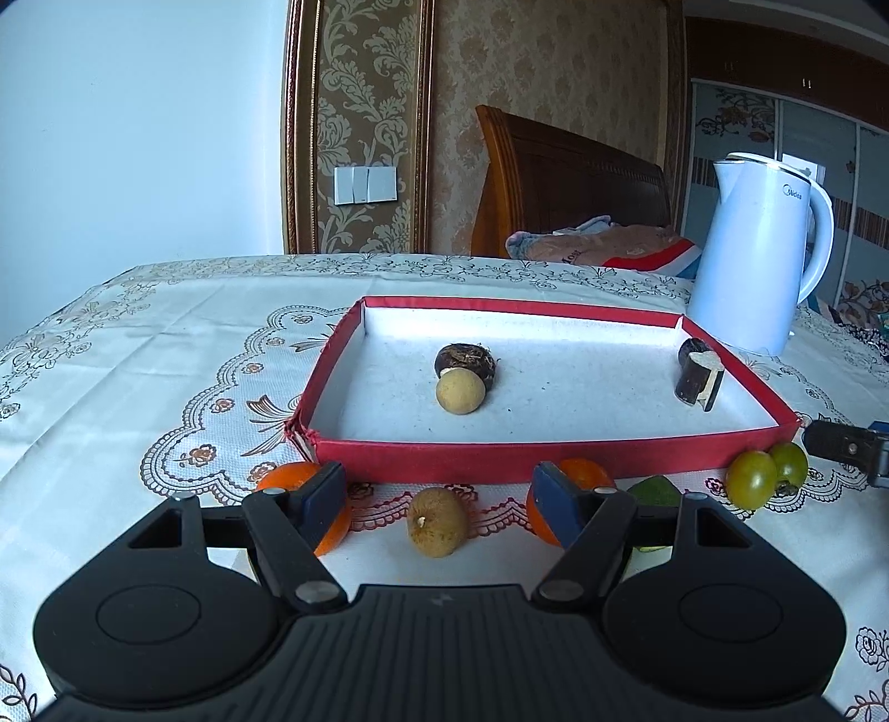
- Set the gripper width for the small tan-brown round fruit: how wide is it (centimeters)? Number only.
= 2.6
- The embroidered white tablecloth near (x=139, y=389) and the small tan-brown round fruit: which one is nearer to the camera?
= small tan-brown round fruit
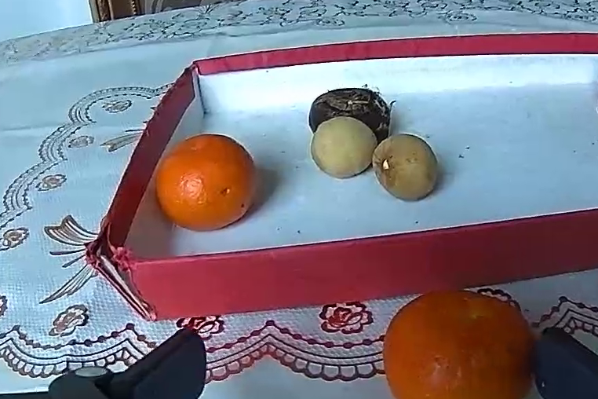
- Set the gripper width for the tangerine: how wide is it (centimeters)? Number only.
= 4.2
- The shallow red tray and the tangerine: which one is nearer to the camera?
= shallow red tray
